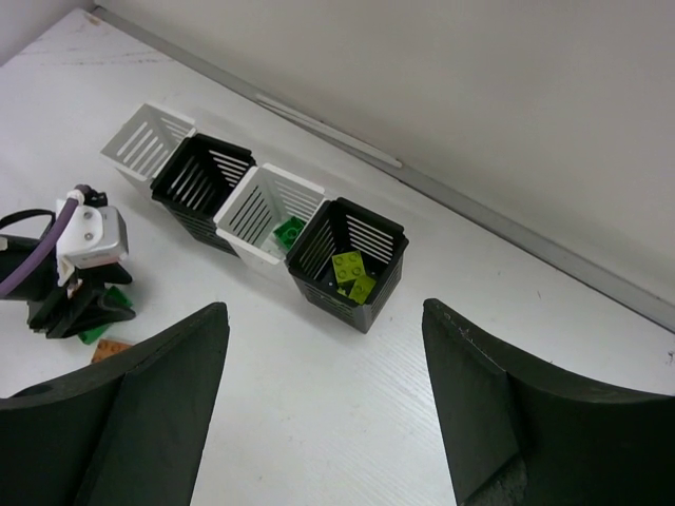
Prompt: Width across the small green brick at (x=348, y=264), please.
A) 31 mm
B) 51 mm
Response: A)

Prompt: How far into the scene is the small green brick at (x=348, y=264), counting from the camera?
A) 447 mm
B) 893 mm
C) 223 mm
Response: A)

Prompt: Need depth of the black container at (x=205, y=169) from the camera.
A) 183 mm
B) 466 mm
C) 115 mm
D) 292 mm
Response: B)

